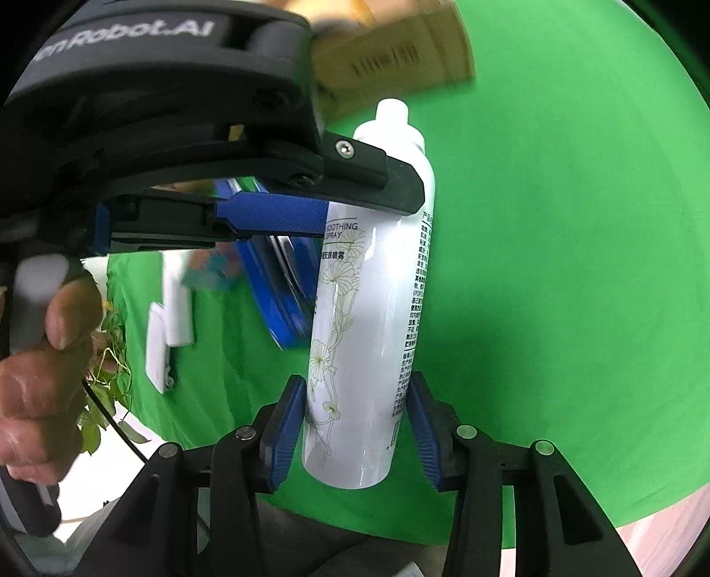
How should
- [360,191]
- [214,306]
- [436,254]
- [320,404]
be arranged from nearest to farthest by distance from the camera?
[360,191]
[320,404]
[436,254]
[214,306]

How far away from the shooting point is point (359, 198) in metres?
0.069

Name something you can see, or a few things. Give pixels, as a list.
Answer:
- plant (106, 368)
- green cloth (555, 266)

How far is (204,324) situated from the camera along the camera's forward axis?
0.223 meters

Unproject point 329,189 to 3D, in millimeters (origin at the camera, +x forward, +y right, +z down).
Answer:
(64, -6, -28)

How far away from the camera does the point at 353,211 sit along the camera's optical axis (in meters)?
0.089

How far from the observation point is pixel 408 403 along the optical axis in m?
0.103

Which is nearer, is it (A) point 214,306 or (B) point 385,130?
(B) point 385,130

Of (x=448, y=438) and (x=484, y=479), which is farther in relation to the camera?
(x=448, y=438)

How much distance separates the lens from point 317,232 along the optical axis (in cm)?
11.8

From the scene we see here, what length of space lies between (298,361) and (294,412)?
8.3 centimetres

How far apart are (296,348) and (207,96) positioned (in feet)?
0.501

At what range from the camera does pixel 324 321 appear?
96 mm

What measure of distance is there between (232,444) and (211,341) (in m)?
0.180

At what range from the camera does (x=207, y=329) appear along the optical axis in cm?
22.1

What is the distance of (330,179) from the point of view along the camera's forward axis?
0.063 meters

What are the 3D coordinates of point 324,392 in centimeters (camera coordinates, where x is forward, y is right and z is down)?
(9.4, -1.1, 3.3)

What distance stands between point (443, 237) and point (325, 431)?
0.353 feet
